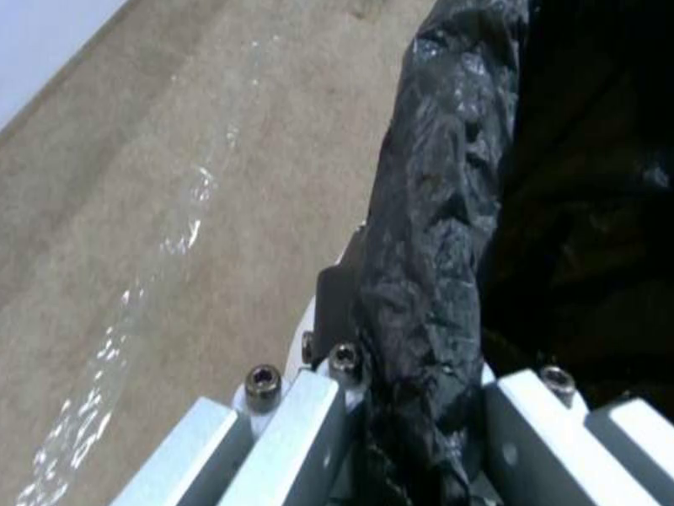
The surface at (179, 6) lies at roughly 75.4 cm from the camera.
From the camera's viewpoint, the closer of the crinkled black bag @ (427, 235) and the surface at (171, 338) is the crinkled black bag @ (427, 235).
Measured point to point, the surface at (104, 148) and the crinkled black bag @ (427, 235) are 61.5 cm apart.
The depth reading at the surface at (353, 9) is 84.3 cm.
